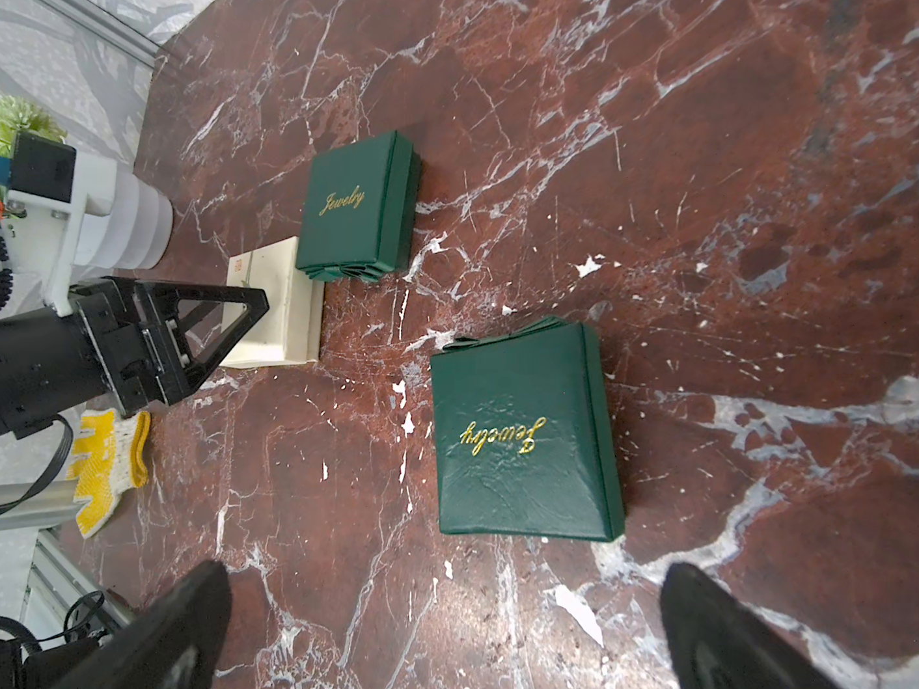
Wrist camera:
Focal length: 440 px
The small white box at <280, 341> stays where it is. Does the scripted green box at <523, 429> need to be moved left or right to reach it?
left
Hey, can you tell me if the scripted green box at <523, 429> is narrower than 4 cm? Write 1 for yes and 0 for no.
0
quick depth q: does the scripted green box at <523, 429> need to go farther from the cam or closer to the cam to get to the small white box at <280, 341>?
farther
